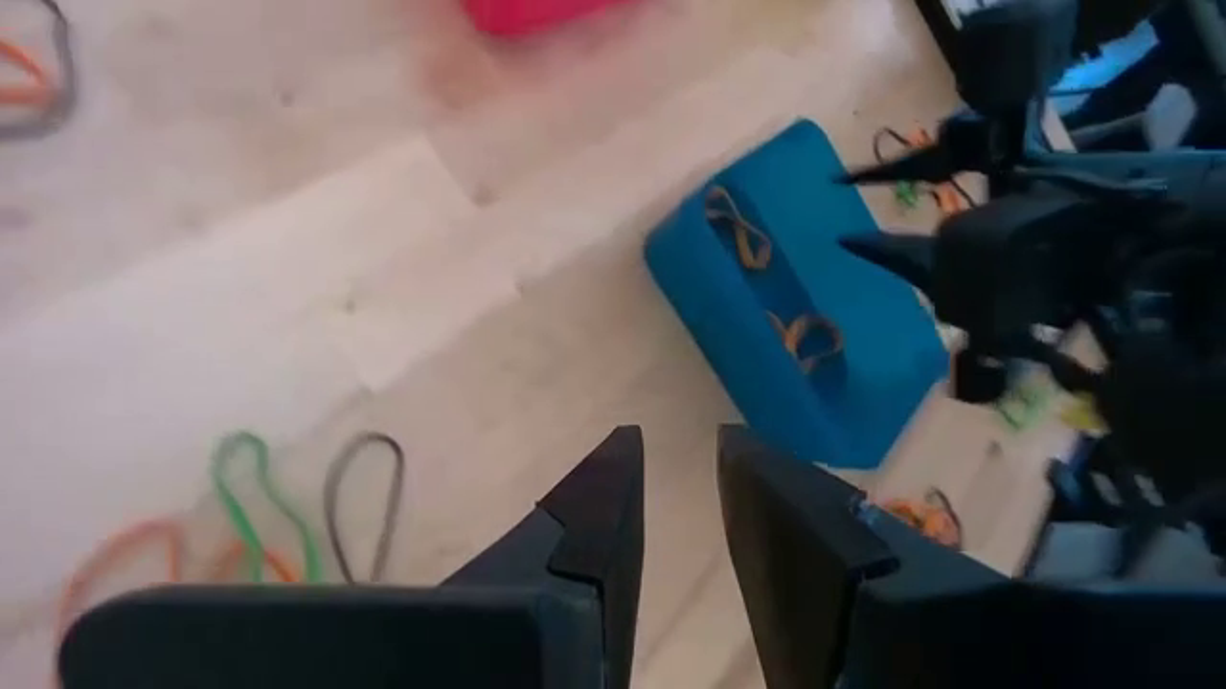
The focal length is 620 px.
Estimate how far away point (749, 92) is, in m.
0.448
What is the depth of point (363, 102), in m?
0.299
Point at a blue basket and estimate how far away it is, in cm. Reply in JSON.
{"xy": [884, 364], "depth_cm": 42.4}
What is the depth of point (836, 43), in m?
0.516
